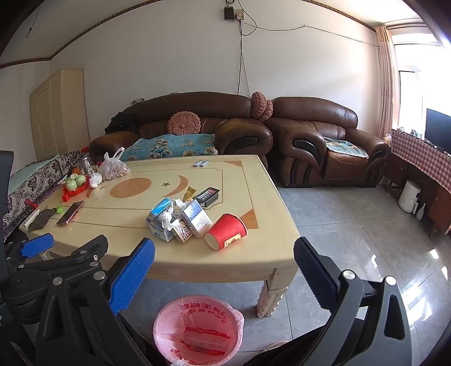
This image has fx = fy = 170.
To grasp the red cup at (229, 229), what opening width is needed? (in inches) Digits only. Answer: 2.6
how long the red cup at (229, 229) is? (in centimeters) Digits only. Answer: 10.2
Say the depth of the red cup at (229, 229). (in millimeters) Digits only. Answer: 404
